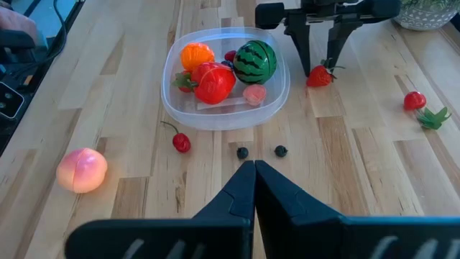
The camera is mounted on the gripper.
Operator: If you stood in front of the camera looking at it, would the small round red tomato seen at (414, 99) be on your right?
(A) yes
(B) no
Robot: B
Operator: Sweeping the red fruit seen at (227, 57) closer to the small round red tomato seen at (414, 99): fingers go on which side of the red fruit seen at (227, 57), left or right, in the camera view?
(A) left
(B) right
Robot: A
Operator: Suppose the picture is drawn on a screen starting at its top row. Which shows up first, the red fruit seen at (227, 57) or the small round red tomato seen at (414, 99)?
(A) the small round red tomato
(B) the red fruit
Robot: B
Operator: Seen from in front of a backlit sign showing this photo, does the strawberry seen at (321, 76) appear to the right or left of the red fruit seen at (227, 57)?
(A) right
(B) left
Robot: A
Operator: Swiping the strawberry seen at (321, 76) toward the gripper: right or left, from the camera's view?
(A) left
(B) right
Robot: A
